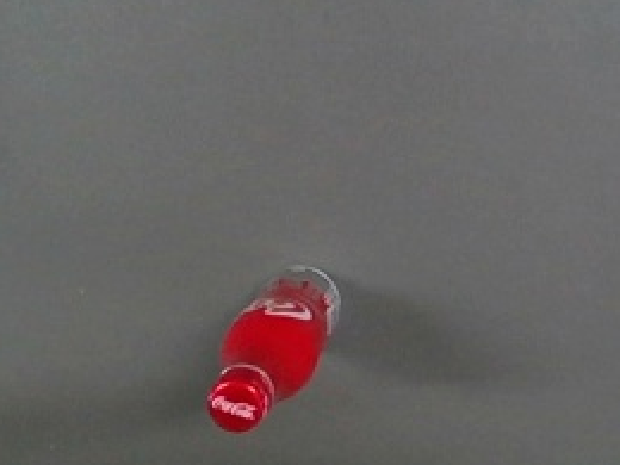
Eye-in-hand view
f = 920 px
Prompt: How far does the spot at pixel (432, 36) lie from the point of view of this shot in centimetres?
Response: 57.9 centimetres.

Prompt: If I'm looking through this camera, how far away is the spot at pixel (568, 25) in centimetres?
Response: 56.6 centimetres.

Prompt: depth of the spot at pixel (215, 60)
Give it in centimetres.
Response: 60.2 centimetres.

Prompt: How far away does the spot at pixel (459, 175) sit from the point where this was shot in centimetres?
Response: 59.2 centimetres.

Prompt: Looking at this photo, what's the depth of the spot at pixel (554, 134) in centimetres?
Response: 57.9 centimetres.

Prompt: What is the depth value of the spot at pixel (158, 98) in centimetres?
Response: 61.1 centimetres.

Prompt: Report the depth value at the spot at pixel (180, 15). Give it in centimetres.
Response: 60.0 centimetres.

